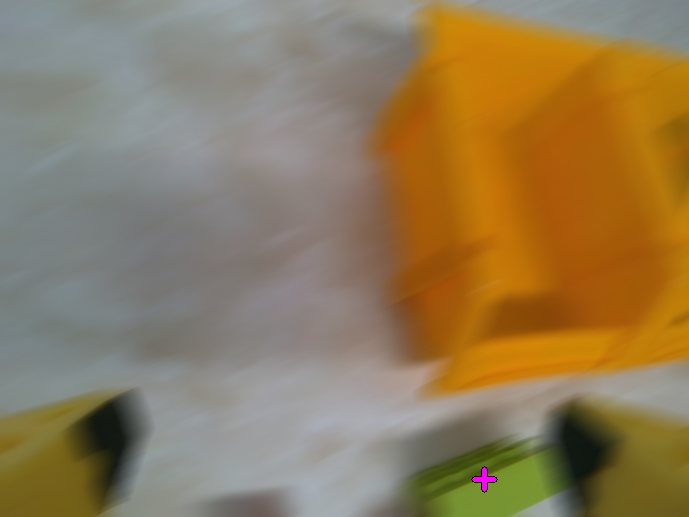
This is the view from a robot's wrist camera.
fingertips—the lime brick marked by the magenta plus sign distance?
12.9 centimetres.
